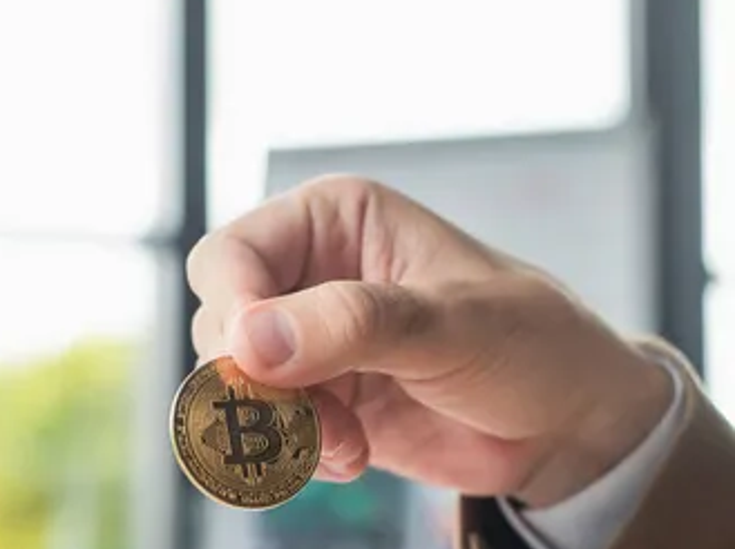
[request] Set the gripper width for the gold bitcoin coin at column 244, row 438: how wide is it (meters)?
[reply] ~0.038 m
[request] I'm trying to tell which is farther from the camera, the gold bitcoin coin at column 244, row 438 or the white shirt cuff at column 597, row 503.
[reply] the white shirt cuff
